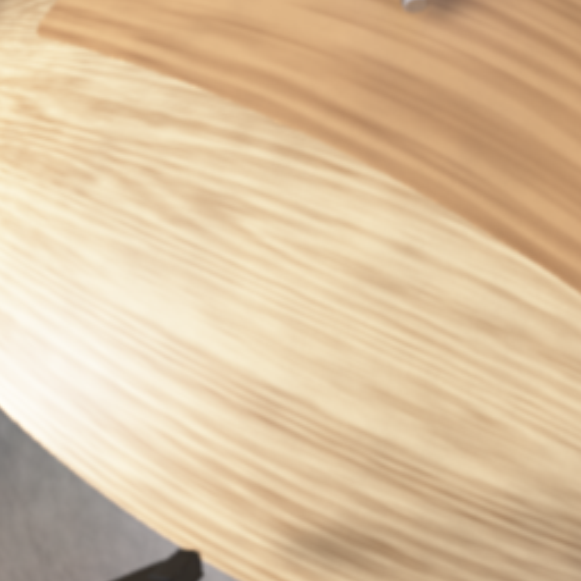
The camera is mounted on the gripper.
Query: Depth check: is the spot at pixel (114, 250) in front of the spot at pixel (495, 486) from the camera's point of view?
Result: No
Query: How far is the spot at pixel (312, 110) from where the picture was taken?
Result: About 0.129 metres
Query: I'm wondering how far the spot at pixel (248, 502) is from the spot at pixel (495, 486).
Result: About 0.071 metres
